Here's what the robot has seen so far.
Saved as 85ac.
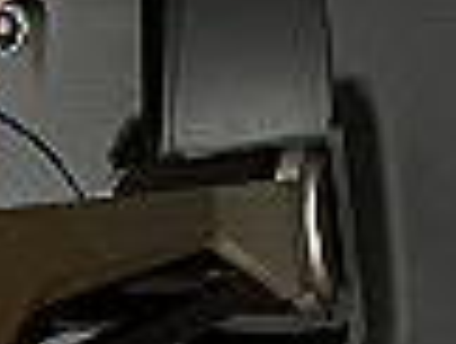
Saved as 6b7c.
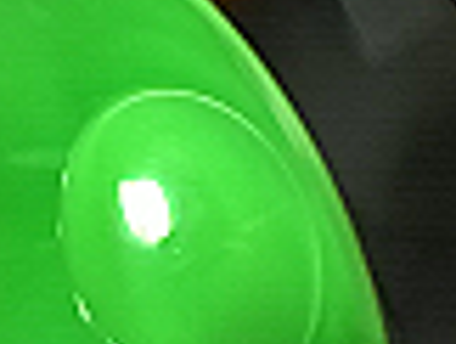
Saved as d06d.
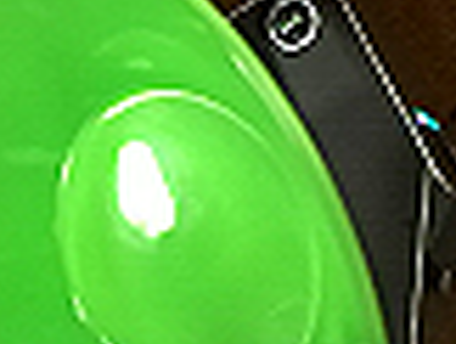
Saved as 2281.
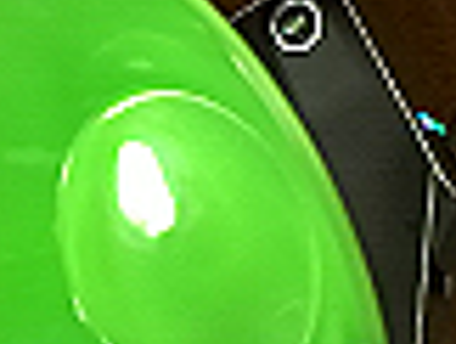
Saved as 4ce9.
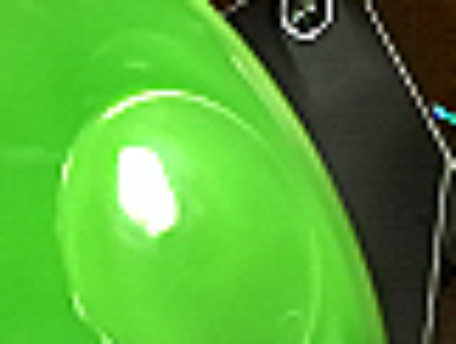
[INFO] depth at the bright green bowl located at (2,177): 18.6 cm.
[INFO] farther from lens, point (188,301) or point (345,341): Point (188,301).
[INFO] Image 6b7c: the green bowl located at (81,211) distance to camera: 19.0 cm.
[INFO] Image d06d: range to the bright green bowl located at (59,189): 19.8 cm.
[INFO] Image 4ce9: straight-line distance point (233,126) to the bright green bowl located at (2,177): 8.7 cm.
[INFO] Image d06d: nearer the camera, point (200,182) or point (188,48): Point (188,48).
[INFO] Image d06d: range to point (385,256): 47.1 cm.
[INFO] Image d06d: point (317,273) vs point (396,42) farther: Point (396,42).
